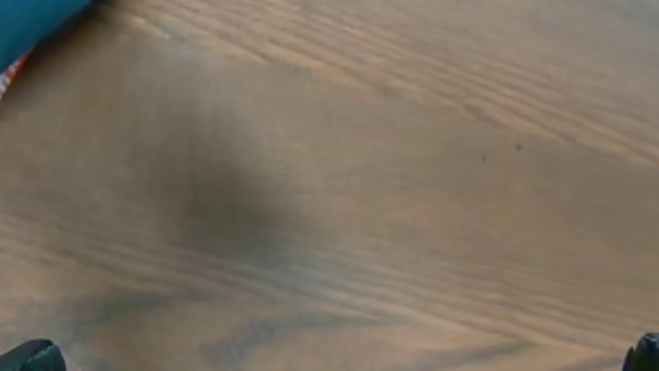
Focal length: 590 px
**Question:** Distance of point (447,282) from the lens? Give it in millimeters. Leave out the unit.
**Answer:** 410

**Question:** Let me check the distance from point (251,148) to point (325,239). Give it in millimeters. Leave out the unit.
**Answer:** 81

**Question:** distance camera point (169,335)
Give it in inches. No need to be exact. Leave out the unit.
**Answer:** 13

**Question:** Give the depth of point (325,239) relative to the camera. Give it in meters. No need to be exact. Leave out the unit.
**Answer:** 0.40

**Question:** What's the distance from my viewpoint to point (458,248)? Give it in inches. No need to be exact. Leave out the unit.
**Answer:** 17

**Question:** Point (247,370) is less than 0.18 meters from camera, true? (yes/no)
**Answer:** no

